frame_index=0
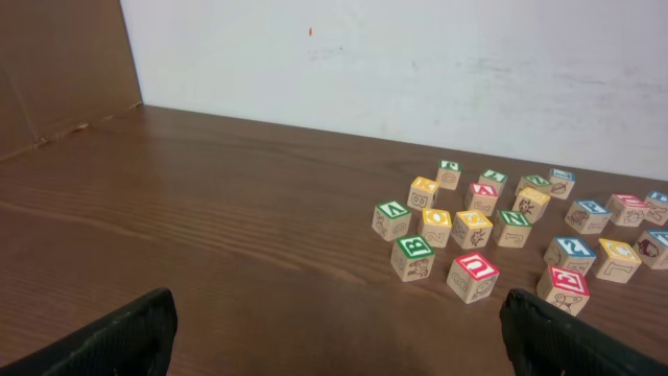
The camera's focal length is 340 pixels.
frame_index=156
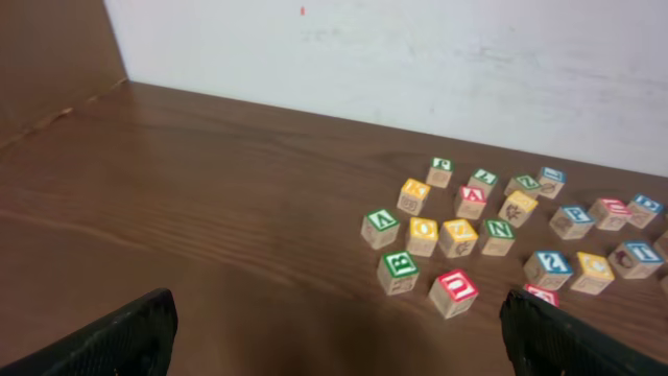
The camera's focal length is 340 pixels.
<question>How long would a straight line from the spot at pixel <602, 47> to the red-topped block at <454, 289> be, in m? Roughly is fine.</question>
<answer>0.42 metres.</answer>
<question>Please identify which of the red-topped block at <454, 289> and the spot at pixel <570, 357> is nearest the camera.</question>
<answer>The spot at pixel <570, 357>.</answer>
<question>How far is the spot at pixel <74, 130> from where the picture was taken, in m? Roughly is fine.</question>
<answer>0.52 metres.</answer>
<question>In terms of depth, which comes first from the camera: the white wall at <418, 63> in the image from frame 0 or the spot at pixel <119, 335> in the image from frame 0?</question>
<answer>The spot at pixel <119, 335> in the image from frame 0.</answer>
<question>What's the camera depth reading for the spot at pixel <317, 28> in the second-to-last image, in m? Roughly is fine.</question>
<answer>0.55 metres.</answer>
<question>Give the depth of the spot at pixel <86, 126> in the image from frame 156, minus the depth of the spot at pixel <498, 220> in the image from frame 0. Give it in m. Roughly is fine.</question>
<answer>0.14 metres.</answer>
